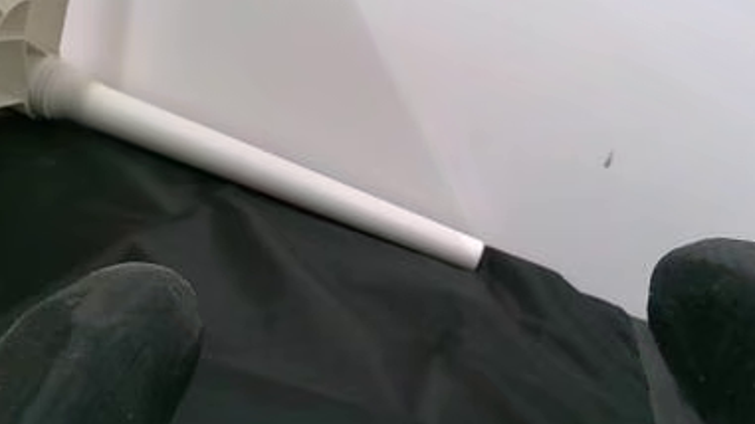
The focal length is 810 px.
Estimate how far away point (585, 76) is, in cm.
58.0
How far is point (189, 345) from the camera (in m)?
0.091
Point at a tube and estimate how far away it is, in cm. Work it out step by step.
Pixel: (64, 92)
Edges: (29, 81), (478, 261)
Size in the image = sqrt((478 - 29)**2 + (261 - 81)**2) = 484 px
Actual size ~ 36.6 cm
Distance from the camera = focal length * actual size / size in the image = 810 * 36.6 / 484 = 61.3 cm
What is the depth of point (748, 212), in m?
0.570
